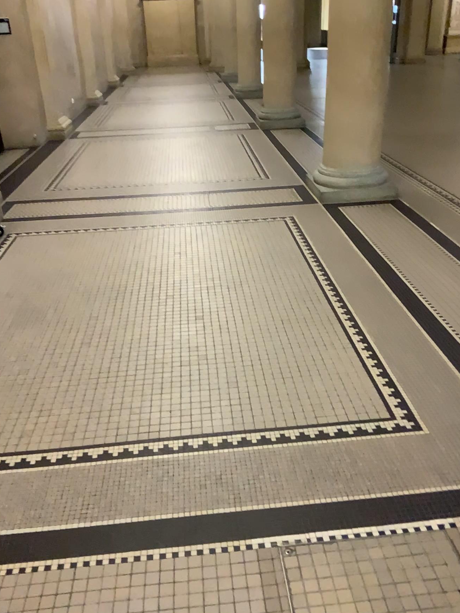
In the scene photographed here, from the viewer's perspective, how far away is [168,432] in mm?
2313

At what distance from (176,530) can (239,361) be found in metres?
1.06

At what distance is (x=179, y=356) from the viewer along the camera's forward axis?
2.85m

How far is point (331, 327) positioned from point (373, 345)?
28 centimetres

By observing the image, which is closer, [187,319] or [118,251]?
[187,319]

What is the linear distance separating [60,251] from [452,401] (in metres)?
3.05

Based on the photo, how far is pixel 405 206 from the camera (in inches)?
193

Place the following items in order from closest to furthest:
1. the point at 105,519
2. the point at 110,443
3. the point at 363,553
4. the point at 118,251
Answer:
1. the point at 363,553
2. the point at 105,519
3. the point at 110,443
4. the point at 118,251

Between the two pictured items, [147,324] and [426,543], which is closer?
[426,543]

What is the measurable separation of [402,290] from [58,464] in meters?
2.22

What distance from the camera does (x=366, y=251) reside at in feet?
13.1

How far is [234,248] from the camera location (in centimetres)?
415

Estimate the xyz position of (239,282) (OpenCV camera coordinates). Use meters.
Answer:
(0.06, -0.15, 3.61)

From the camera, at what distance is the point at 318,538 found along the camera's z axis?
1797mm

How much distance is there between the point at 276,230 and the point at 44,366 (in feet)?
7.55

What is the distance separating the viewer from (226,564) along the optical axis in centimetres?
173

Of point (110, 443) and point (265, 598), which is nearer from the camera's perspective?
point (265, 598)

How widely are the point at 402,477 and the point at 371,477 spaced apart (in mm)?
113

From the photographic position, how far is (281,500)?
6.40 feet

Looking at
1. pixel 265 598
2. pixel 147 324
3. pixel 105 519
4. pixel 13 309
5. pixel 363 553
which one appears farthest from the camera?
pixel 13 309

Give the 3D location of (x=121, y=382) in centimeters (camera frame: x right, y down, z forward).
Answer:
(-52, 36, 265)

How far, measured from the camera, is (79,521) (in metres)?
1.91

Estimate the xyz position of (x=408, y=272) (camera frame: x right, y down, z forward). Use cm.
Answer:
(116, -22, 363)
